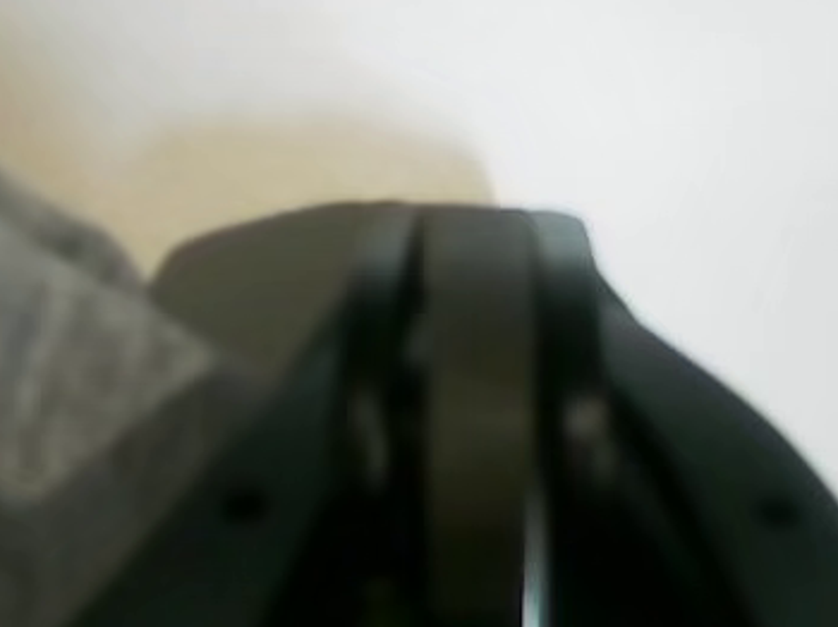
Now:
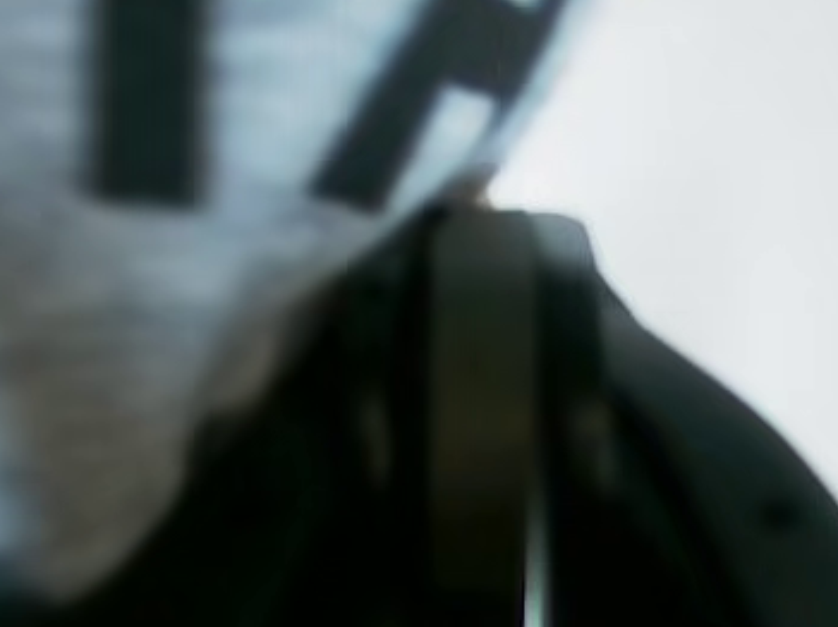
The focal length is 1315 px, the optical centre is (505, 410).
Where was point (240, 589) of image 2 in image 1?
on the gripper
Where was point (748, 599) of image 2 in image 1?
on the gripper
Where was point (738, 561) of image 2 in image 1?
on the gripper
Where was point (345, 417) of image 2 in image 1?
on the gripper
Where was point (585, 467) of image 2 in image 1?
on the gripper
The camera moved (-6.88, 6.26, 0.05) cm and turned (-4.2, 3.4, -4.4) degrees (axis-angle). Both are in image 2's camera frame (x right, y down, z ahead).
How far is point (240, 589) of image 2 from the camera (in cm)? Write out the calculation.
Same point in image 1: it moves with the camera, so can't triangulate
Depth ≈ 7.7 cm
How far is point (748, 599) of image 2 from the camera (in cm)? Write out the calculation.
Same point in image 1: it moves with the camera, so can't triangulate
Depth ≈ 7.5 cm
